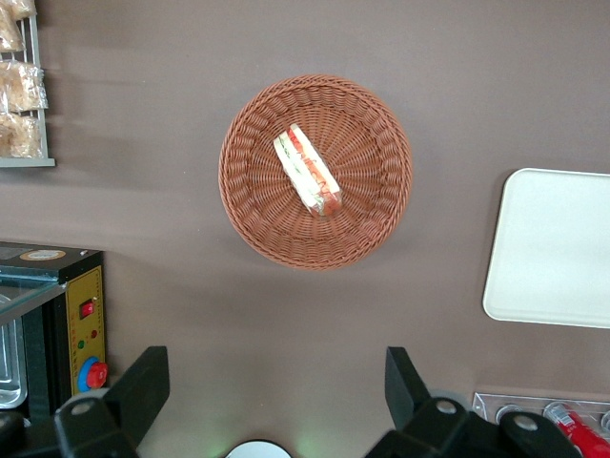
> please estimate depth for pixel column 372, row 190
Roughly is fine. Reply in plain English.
The camera is 60 cm from pixel column 372, row 190.
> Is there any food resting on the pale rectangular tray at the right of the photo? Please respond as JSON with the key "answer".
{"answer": "no"}
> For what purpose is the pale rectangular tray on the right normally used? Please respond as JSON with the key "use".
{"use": "holding or carrying items"}
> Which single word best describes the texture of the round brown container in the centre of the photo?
Woven
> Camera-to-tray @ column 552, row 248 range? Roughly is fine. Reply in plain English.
It's 63 cm away.
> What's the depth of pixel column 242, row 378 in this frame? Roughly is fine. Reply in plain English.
I'd say 70 cm.
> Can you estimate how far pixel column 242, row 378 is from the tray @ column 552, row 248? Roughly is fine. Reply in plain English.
Close to 60 cm.
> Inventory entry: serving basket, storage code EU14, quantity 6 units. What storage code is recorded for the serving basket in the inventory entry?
The storage code recorded for the serving basket is EU14.
